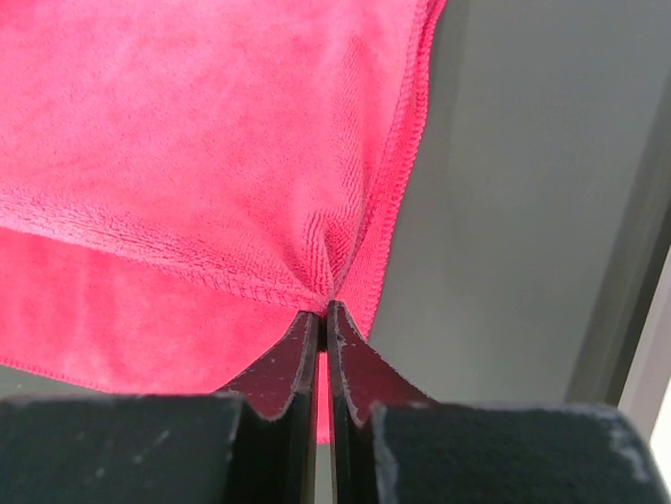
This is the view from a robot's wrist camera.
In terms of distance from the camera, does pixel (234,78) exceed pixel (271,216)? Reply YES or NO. YES
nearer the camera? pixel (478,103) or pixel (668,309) Should be pixel (668,309).
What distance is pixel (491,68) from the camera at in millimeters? Roughly 229 millimeters.
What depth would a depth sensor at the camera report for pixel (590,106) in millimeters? It's roughly 222 millimeters from the lens.
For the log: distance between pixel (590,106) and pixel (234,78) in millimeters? Just about 183 millimeters.
